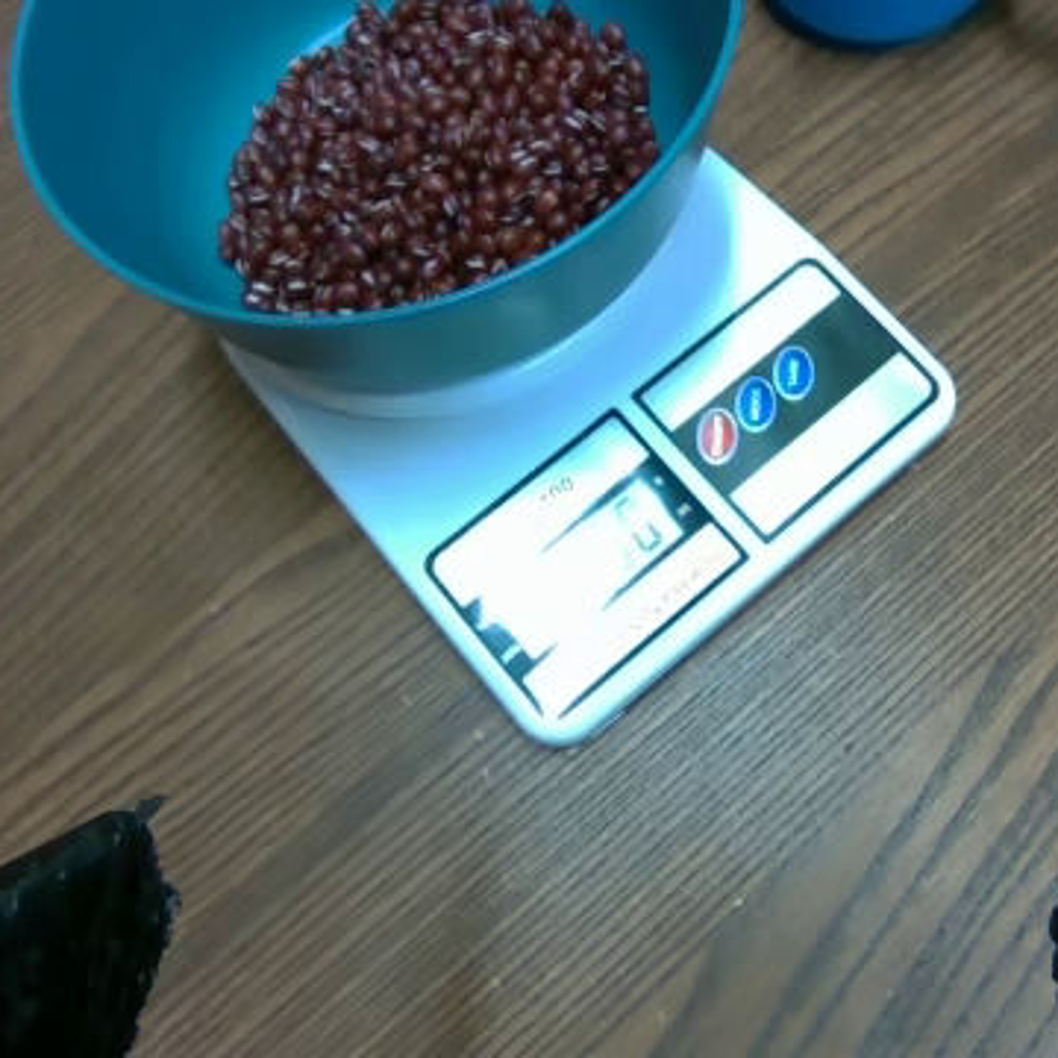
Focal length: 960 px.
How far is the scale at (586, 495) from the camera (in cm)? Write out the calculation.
True size ≈ 15.0 cm
Edge pixels: (388, 559), (801, 229)
Size in the image = √((801 − 388)² + (559 − 229)²) = 529 px
Distance = focal length × true size / size in the image = 960 × 15.0 / 529 = 27.2 cm
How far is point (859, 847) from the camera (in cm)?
24.0
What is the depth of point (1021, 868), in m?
0.24
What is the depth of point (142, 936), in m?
0.09
